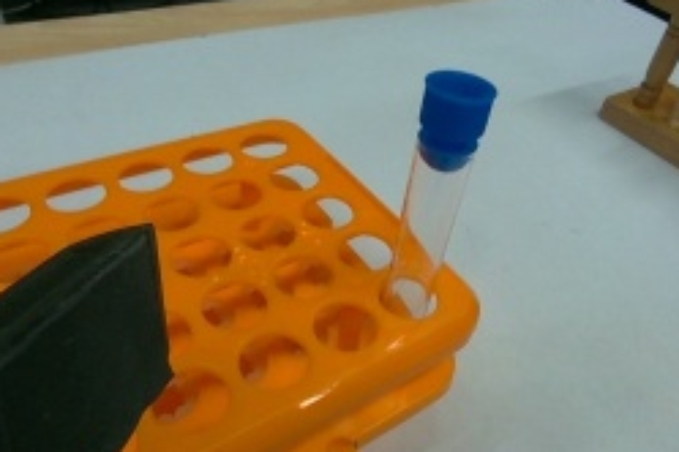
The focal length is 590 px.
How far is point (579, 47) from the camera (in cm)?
47.0
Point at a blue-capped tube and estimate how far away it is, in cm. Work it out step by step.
Location: (445, 186)
Opposite edges: (408, 184), (463, 201)
Size in pixels = √((463 - 408)² + (201 - 184)²) = 58 px
Real size ≈ 1.5 cm
Distance from the camera = focal length × real size / size in pixels = 590 × 1.5 / 58 = 15.3 cm
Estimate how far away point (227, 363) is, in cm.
15.2
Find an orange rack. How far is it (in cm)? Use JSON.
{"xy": [227, 254], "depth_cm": 18.2}
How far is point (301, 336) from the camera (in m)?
0.16
